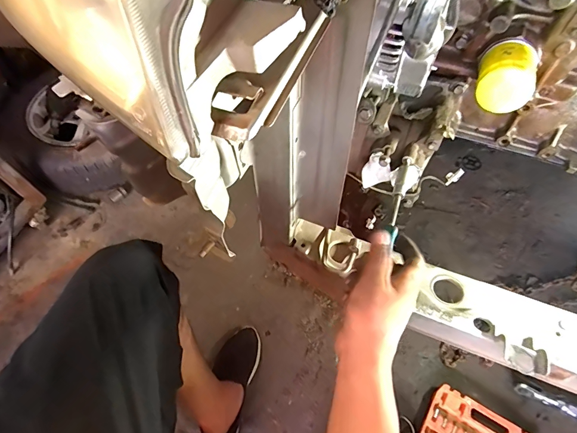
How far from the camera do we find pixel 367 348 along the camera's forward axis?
336 millimetres

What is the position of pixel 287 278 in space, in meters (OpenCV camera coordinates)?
(-0.004, 0.185, 1.056)

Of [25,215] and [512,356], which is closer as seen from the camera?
[512,356]

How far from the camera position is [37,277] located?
3.507 feet

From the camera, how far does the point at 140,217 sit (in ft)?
3.94

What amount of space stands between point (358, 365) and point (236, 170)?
0.779 ft

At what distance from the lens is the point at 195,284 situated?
105.8cm

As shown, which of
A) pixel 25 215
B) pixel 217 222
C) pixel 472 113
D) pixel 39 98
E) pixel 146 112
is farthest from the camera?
pixel 39 98

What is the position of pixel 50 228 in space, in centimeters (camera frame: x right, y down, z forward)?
(-77.9, 4.0, 116.4)

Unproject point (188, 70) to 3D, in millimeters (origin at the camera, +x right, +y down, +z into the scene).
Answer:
(-54, -80, 194)

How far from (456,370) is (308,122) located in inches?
32.06

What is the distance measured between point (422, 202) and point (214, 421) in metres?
0.88

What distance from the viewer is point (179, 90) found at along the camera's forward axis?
7.56 inches

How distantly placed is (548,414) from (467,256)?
1.409ft

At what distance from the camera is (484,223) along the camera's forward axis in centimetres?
113.9

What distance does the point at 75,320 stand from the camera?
49.5 cm

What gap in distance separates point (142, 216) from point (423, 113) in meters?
0.96

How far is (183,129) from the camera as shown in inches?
7.84

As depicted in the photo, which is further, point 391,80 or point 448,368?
point 448,368

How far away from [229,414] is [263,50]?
80.6 centimetres

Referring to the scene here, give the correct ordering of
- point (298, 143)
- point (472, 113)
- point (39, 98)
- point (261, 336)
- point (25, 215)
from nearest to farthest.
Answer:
1. point (298, 143)
2. point (472, 113)
3. point (261, 336)
4. point (25, 215)
5. point (39, 98)

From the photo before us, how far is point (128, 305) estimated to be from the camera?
50.4 centimetres

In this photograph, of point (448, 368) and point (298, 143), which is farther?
point (448, 368)
